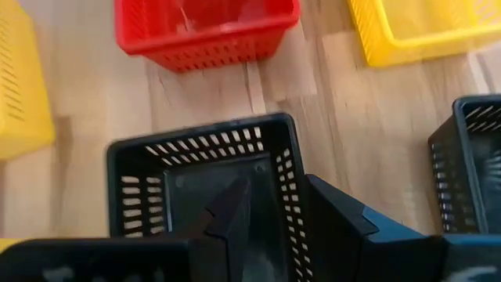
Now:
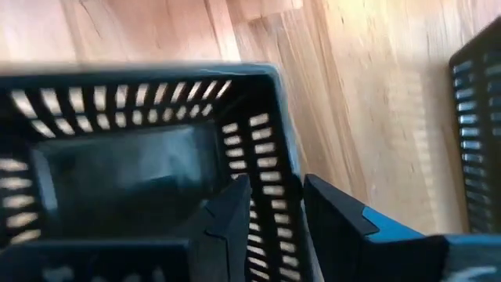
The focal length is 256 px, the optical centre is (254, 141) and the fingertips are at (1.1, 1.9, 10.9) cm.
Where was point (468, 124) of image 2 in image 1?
[444, 190]
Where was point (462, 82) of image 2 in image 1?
[438, 156]
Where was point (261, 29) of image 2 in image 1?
[285, 107]
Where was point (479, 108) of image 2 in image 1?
[448, 177]
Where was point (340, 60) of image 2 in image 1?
[344, 134]
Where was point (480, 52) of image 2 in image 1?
[449, 135]
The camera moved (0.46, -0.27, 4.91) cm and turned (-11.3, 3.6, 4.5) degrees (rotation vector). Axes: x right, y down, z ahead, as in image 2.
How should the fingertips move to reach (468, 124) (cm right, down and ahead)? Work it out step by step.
In image 1: (444, 190)
Lens distortion: small
Corrected for the turn = (444, 190) rotated by (11.3, -3.6, -4.5) degrees = (419, 124)
Parallax in x = 419 - 468 = -49 px
Pixels from centre = 419 - 254 = 165 px
Depth = (focal length * move right - pixels from centre * move ahead) / parallax = (256 * 0.46 - 165 * 4.91) / (-49) = (117.76 - 810.15) / (-49) = -692.39 / (-49) = 14.1 cm
Right of the camera = (x - centre x) * depth / focal length = (468 - 254) * 14.1 / 256 = 11.8 cm
Down from the camera = (y - centre y) * depth / focal length = (124 - 141) * 14.1 / 256 = -0.9 cm
Offset = (right, down, depth) - fingertips = (11.8, -0.9, 14.1) - (1.1, 1.9, 10.9) = (10.7, -2.8, 3.2) cm
Would closing now pinch that exact spot? no
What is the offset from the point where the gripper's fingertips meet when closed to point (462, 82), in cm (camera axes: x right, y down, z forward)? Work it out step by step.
In image 1: (438, 156)
Lens distortion: small
Corrected for the turn = (438, 156) rotated by (11.3, -3.6, -4.5) degrees = (415, 92)
Parallax in x = 415 - 462 = -47 px
Pixels from centre = 415 - 254 = 161 px
Depth = (focal length * move right - pixels from centre * move ahead) / parallax = (256 * 0.46 - 161 * 4.91) / (-47) = (117.76 - 790.51) / (-47) = -672.75 / (-47) = 14.3 cm
Right of the camera ~ 11.8 cm
Down from the camera ~ -3.4 cm
Offset = (right, down, depth) - fingertips = (11.8, -3.4, 14.3) - (1.1, 1.9, 10.9) = (10.7, -5.3, 3.4) cm
Would closing now pinch that exact spot? no
